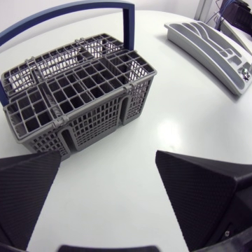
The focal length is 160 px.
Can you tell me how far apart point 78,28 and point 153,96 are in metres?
0.409

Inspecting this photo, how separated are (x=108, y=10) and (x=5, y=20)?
466 millimetres

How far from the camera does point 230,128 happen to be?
347 mm

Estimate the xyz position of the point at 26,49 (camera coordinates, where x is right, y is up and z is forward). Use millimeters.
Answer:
(-334, 258, 414)

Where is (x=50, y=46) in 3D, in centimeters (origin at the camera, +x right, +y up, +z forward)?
(-24.1, 25.9, 42.8)

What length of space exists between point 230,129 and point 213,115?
0.192 ft

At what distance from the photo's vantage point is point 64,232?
0.202m

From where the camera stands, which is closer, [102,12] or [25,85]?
[25,85]

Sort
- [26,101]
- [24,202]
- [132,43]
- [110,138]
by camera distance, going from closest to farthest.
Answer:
[24,202], [26,101], [132,43], [110,138]

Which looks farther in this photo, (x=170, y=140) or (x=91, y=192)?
(x=170, y=140)

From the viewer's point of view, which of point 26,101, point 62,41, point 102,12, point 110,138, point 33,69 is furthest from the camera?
point 102,12

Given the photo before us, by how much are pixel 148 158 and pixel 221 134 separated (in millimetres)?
198

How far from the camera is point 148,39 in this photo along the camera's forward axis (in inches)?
19.69

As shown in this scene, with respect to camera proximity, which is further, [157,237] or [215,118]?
[215,118]

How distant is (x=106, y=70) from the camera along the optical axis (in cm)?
21.8

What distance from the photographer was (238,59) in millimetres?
484

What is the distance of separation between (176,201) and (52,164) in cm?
7.9

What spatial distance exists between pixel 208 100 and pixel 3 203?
1.465 feet

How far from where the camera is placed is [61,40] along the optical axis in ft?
1.479

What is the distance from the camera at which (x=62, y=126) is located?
0.185 metres

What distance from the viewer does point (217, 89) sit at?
41.3cm

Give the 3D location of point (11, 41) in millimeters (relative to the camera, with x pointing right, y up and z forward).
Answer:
(-421, 312, 414)

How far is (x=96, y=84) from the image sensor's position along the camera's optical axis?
0.200 m
